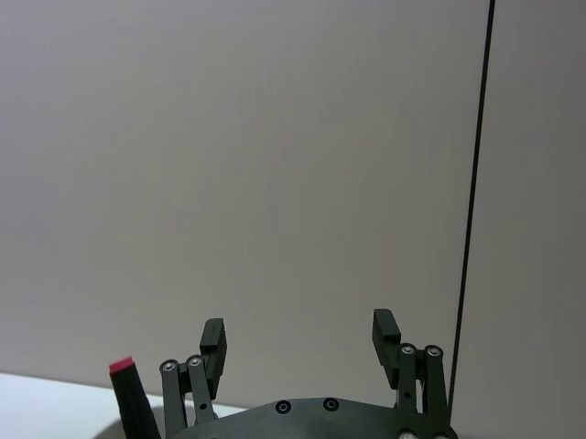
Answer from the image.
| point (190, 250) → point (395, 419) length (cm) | 31 |
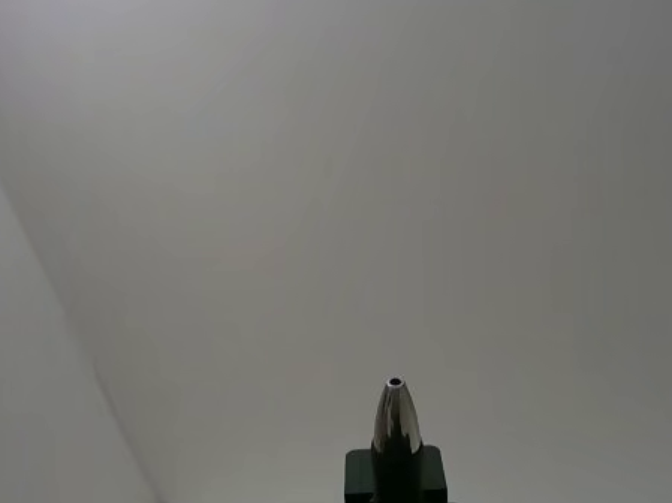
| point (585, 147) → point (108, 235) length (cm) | 55 |
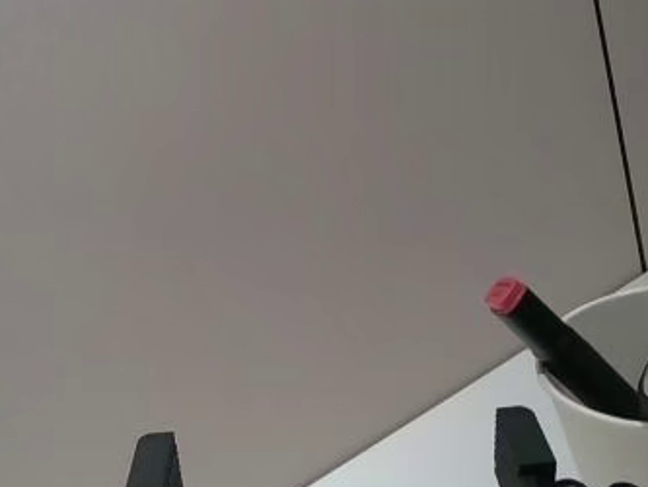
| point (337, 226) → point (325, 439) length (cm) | 12 |
